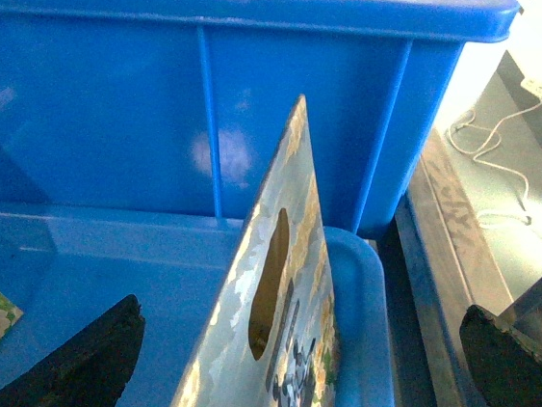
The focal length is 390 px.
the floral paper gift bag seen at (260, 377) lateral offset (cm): 1 left
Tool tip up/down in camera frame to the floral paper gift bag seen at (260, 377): down
